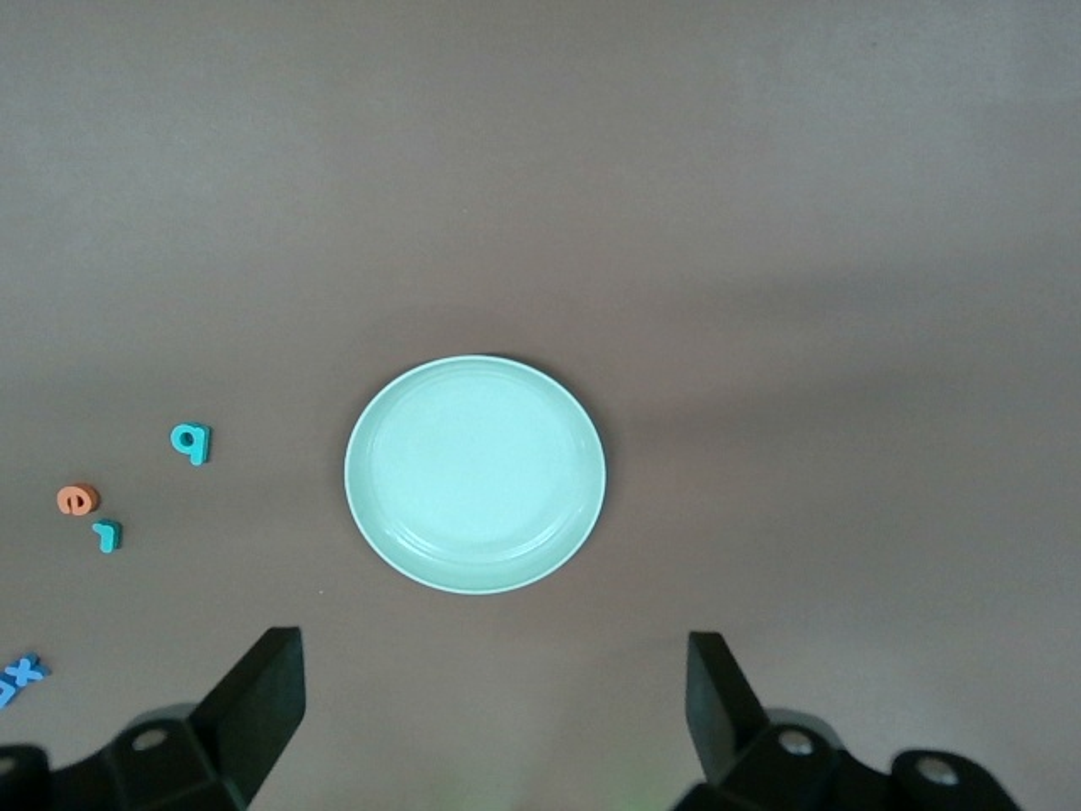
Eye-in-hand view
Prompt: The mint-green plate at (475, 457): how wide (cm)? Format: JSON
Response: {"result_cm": 19.8}

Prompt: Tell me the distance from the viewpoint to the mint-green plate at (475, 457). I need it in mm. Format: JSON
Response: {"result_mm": 517}

